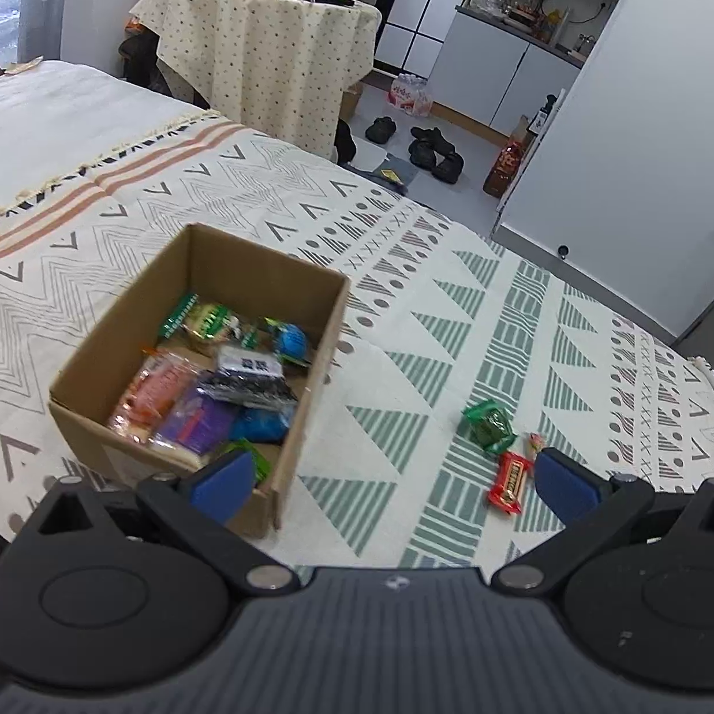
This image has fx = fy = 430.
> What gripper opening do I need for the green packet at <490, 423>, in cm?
About 3.8 centimetres across.
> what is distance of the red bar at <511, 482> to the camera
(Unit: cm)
The red bar at <511, 482> sits about 36.5 centimetres away.
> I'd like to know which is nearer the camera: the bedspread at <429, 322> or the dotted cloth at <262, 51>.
Pretty sure it's the bedspread.
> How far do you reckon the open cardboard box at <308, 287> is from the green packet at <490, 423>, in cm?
My estimate is 20.5 centimetres.
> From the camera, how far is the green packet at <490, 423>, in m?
0.390 metres from the camera.
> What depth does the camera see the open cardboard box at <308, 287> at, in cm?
The depth is 35.5 centimetres.
